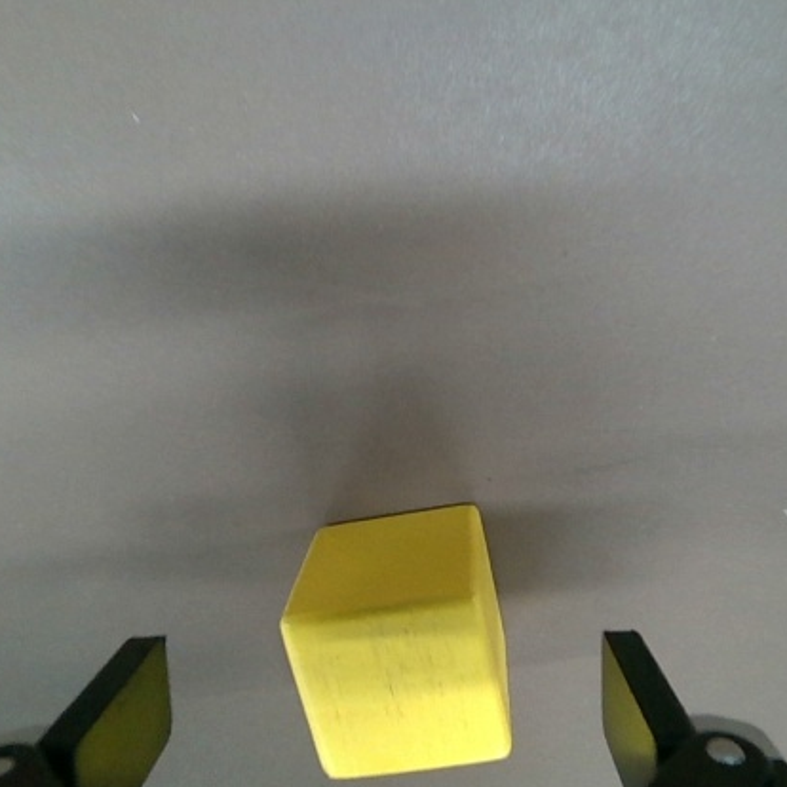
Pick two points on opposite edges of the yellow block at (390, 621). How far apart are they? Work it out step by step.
Actual span ≈ 6.4 cm
Edge pixels: (374, 520), (414, 770)
Span in the image = √((414 - 374)² + (770 - 520)²) = 253 px
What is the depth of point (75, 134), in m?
0.19
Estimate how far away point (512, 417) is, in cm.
20.5
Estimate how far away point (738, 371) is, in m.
0.20
